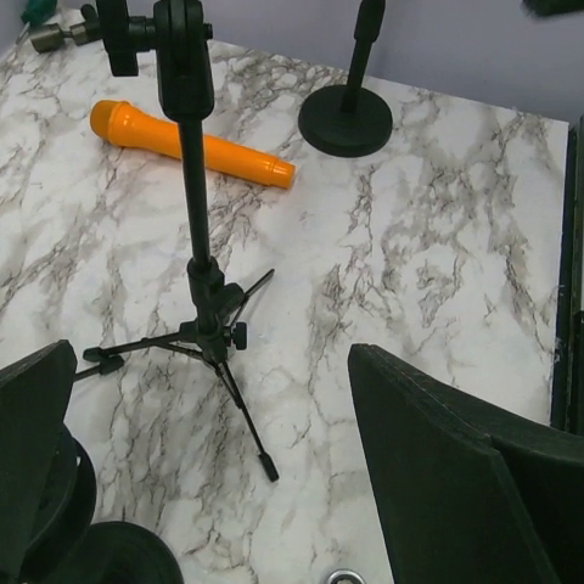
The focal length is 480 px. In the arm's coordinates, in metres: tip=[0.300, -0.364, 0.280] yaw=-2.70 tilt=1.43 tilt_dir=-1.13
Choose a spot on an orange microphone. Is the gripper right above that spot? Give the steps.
Orange microphone: pixel (234, 159)
Spot straight below the gripper: (231, 497)
Offset right in the image ≈ 0.002 m
Offset up in the image ≈ 0.327 m
Image right, in the arm's axes = (cos(yaw), sin(yaw)) = (cos(-2.70), sin(-2.70)) = (-0.904, -0.427)
Image up, in the arm's axes = (-sin(yaw), cos(yaw)) = (0.427, -0.904)
Move = offset right * image right + offset up * image up = 0.002 * (-0.904, -0.427) + 0.327 * (0.427, -0.904) = (0.138, -0.296) m
Target = tip + move = (0.300, -0.364) + (0.138, -0.296) = (0.438, -0.660) m
Distance to move = sqrt(0.138^2 + (-0.296)^2) = 0.327 m
Lined up (within 0.02 m)? 0.327 >= 0.02, so no
